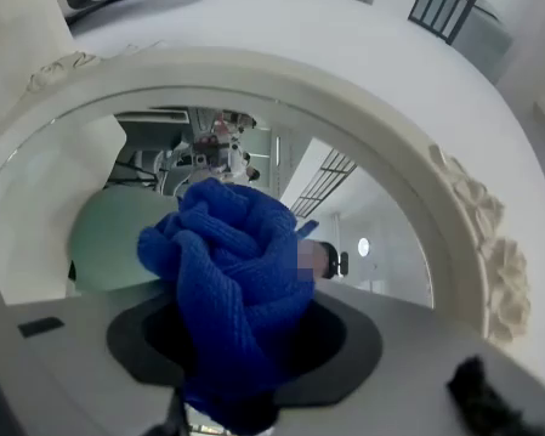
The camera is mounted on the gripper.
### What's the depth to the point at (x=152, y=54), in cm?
13.9 cm or so.

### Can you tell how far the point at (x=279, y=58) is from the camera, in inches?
6.4 in, roughly.

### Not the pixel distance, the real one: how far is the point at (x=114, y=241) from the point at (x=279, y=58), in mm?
Just about 645 mm.

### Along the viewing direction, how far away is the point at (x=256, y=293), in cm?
Close to 7.7 cm.

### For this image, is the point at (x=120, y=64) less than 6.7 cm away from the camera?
No

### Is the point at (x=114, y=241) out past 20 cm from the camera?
Yes

